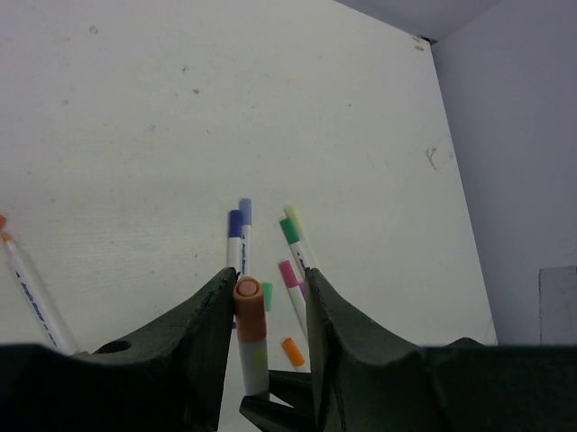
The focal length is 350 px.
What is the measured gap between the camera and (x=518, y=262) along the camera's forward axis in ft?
2.191

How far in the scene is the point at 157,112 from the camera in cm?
35.7

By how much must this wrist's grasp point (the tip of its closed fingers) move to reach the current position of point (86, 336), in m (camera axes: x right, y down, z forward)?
(-0.161, 0.071, 0.135)

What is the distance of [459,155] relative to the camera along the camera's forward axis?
2.427ft

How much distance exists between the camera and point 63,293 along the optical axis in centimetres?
28.0

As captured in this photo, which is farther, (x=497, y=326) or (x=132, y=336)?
(x=497, y=326)

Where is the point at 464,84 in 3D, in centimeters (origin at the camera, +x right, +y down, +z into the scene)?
(36.1, -28.5, 73.7)

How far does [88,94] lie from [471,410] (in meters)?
0.380

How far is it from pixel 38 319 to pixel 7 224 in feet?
0.254

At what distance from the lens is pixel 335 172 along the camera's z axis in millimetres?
490

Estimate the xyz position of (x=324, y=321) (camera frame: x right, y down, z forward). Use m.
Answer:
(0.008, 0.027, 0.092)

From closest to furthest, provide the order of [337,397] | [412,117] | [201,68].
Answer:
1. [337,397]
2. [201,68]
3. [412,117]

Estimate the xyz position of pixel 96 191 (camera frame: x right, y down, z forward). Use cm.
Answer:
(-17.6, -2.4, 30.9)

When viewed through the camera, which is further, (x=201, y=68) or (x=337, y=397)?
(x=201, y=68)

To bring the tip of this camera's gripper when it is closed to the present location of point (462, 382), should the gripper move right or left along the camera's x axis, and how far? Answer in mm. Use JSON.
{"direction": "right", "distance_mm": 24}

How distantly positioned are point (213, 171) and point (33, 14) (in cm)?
20.6

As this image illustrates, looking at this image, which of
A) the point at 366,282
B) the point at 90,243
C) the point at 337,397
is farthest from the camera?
the point at 366,282

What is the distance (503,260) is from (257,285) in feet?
2.282

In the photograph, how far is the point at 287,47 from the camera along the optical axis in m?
0.485

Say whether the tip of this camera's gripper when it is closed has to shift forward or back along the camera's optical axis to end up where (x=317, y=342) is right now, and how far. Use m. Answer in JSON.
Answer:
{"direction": "back", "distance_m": 0.044}

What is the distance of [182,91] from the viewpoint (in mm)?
378

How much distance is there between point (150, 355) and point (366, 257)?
0.442 m

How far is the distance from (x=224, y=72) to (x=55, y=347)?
1.071 ft

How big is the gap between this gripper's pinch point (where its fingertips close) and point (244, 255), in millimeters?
228

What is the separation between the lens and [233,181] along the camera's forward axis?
15.42 inches

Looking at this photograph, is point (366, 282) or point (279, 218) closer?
point (279, 218)

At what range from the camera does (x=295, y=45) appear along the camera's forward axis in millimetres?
496
